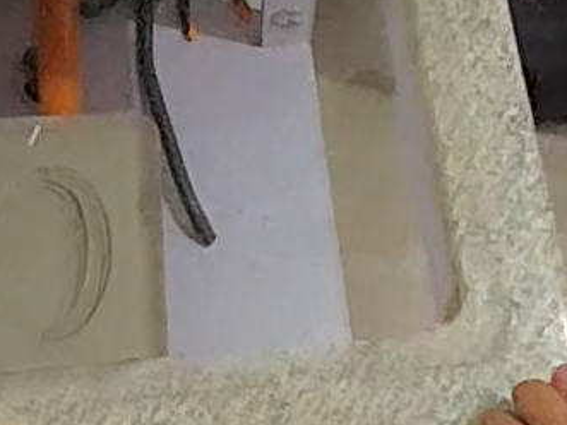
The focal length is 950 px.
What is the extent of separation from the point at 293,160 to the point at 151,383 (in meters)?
0.86

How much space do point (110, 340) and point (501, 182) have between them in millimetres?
561

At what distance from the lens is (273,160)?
141.9cm

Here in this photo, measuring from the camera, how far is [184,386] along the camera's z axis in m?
0.59

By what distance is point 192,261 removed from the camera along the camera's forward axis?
1396mm

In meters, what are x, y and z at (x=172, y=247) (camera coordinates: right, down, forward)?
(-0.164, 0.051, 1.388)

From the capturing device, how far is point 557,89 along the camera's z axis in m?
1.49

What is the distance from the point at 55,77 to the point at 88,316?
35.3 centimetres

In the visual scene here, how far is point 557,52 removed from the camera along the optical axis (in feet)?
4.79

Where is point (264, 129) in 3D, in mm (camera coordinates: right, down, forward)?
(-29, -124, 1420)

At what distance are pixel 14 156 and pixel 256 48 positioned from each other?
45.1 cm

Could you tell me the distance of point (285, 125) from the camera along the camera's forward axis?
4.676ft

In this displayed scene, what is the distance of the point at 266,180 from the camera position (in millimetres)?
1418

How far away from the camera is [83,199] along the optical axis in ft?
3.60

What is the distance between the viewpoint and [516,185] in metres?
0.64

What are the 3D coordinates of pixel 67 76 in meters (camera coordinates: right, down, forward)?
(-0.284, -0.179, 1.237)

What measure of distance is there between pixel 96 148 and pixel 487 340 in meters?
0.63
